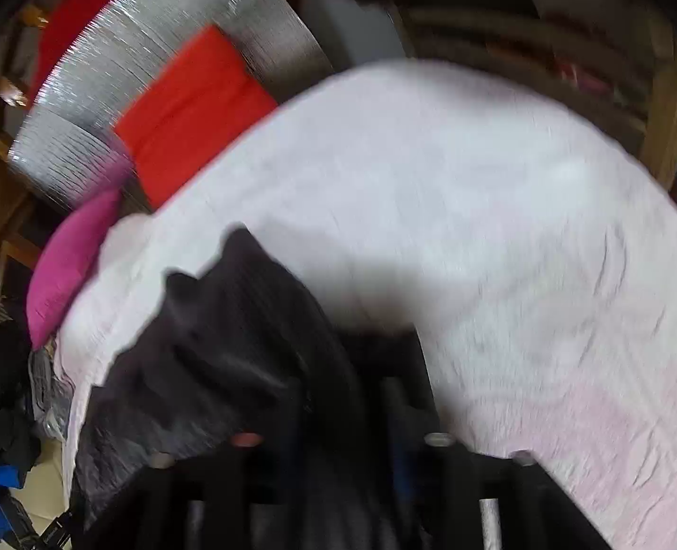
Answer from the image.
* **pixel (478, 256) depth:** 14.2 cm
* **estimated depth of pixel (220, 112):** 53.7 cm
* **pixel (284, 421) depth:** 8.0 cm
